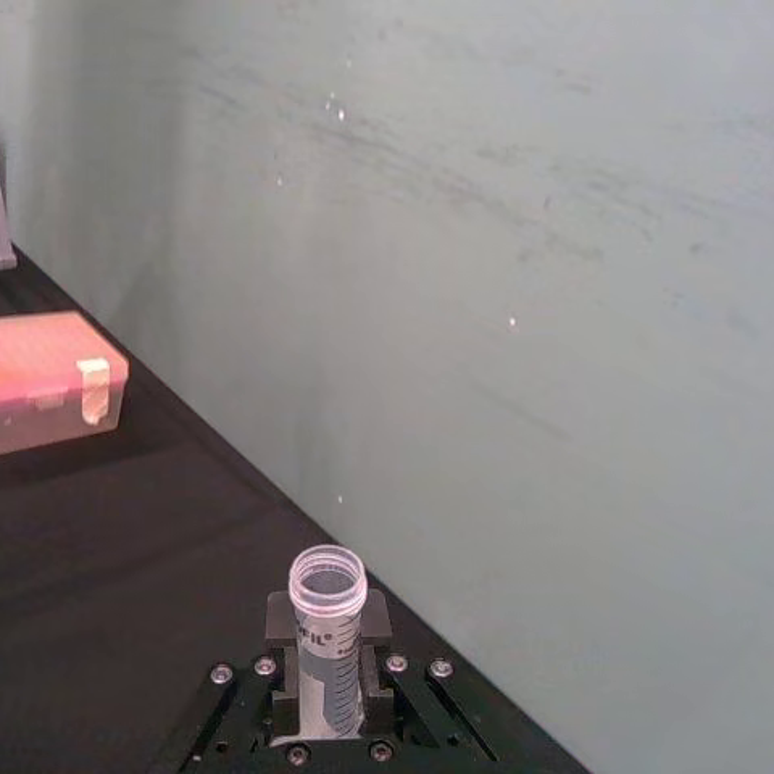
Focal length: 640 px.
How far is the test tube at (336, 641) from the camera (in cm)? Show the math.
Real size ≈ 1.4 cm
Endpoints: (297, 641), (358, 641)
Size in pixels = 358 − 297 = 61 px
Distance = focal length × real size / size in pixels = 640 × 1.4 / 61 = 14.7 cm
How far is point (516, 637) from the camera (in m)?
0.750
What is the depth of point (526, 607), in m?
0.731
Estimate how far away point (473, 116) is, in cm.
66.1
